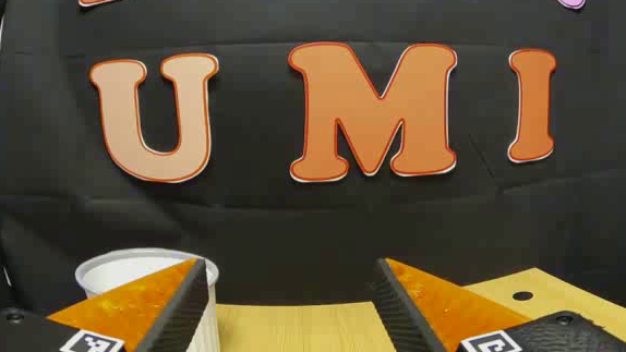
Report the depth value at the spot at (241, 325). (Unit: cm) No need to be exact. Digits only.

63

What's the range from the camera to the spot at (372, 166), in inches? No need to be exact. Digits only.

26

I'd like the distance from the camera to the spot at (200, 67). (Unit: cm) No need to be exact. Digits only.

60

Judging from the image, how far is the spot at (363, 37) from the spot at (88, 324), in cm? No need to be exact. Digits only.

67

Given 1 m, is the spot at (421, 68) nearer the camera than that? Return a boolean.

true

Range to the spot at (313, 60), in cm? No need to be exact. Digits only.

61

